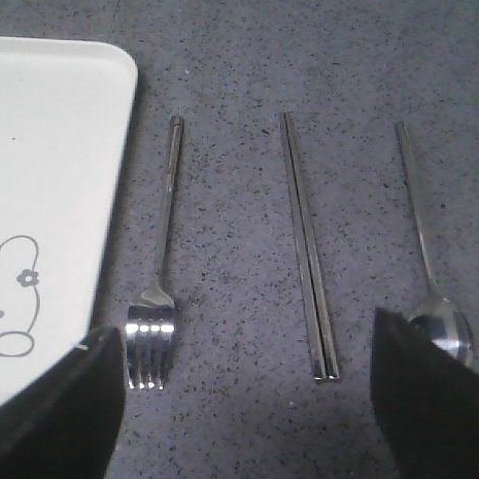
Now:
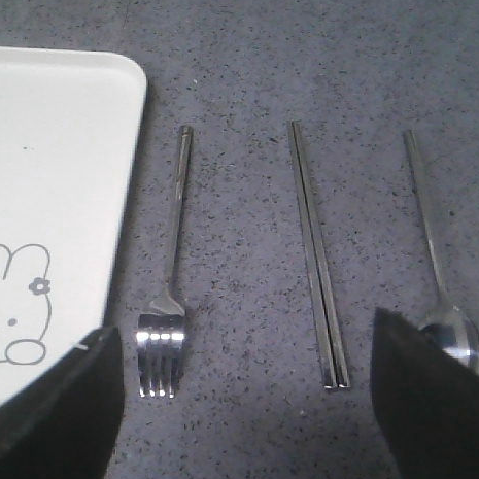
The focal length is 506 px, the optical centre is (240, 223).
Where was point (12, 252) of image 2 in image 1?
[0, 244]
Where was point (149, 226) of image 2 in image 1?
[139, 217]
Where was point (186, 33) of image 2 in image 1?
[178, 23]
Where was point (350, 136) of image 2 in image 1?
[342, 128]
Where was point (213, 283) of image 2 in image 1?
[204, 275]
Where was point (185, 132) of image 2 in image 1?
[177, 123]
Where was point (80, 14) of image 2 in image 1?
[70, 4]
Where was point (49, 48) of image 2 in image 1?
[39, 38]
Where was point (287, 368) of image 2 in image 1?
[277, 359]
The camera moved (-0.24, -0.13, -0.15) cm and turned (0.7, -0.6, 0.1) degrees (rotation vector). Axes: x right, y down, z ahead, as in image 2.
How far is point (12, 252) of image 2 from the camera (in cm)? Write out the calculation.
In image 1: (0, 244)
Lens distortion: small
Corrected for the turn = (0, 244) rotated by (-0.7, 0.6, -0.1) degrees = (6, 250)
Disparity in x = 6 - 12 = -6 px, too small to triangulate
Depth by eye ≈ 29.9 cm
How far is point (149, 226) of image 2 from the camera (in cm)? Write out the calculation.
In image 1: (139, 217)
Lens distortion: small
Corrected for the turn = (139, 217) rotated by (-0.7, 0.6, -0.1) degrees = (145, 223)
Disparity in x = 145 - 149 = -4 px, too small to triangulate
Depth by eye ≈ 31.3 cm
